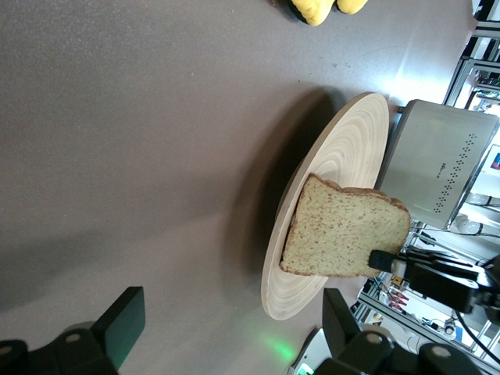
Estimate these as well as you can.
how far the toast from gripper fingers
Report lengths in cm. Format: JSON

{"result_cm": 19.7}

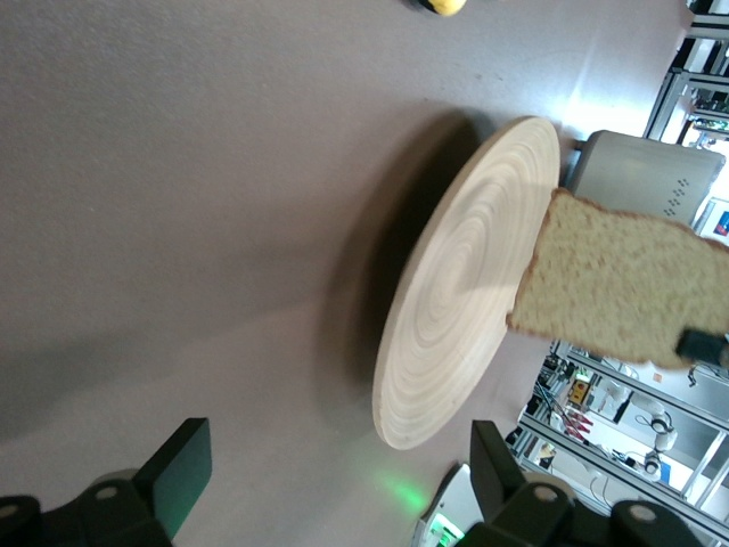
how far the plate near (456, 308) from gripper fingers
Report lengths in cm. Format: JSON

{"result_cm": 28.9}

